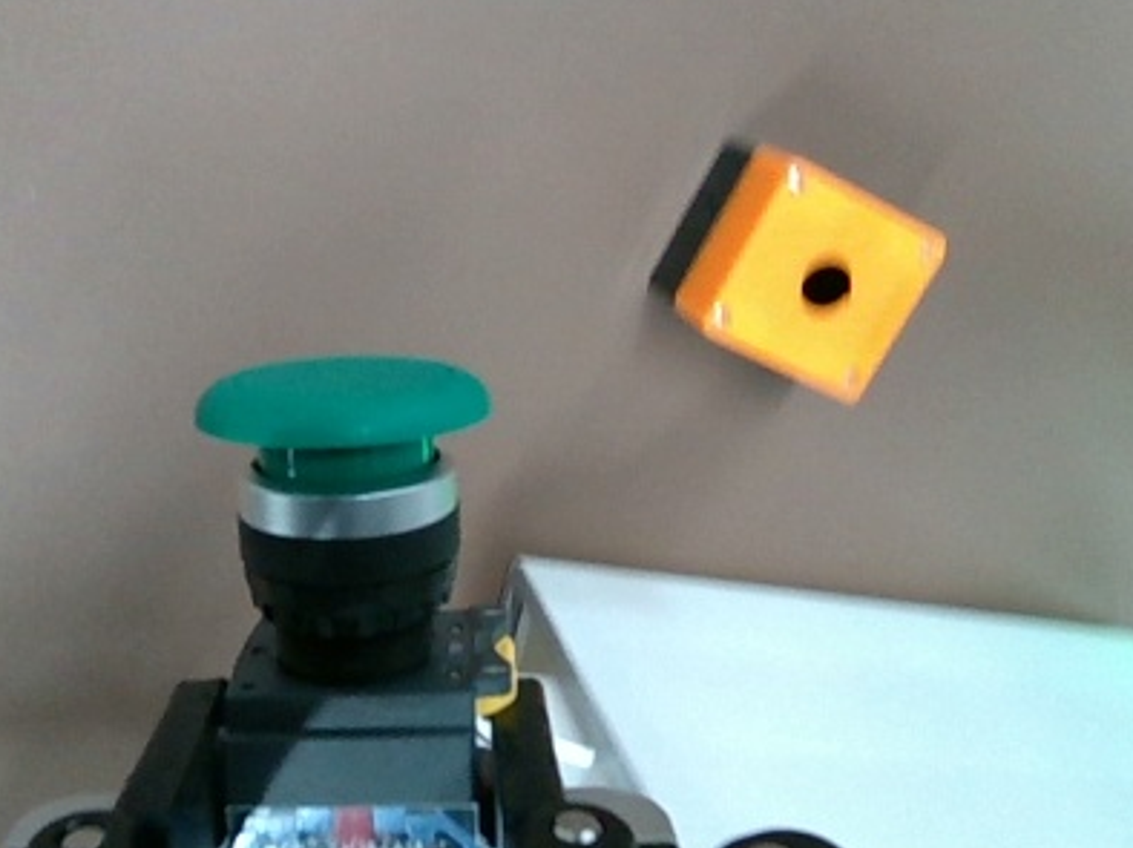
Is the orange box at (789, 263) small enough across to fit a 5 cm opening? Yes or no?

no

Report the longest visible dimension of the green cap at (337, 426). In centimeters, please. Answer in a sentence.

The real-world length of the green cap at (337, 426) comes to approximately 3.5 cm.

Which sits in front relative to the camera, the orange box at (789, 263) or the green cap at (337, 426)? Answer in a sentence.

The nearer to the camera, of the orange box at (789, 263) and the green cap at (337, 426), is the green cap.

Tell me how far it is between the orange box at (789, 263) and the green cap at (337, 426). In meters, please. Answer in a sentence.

The green cap at (337, 426) lies at a distance from the orange box at (789, 263) of about 0.326 m.

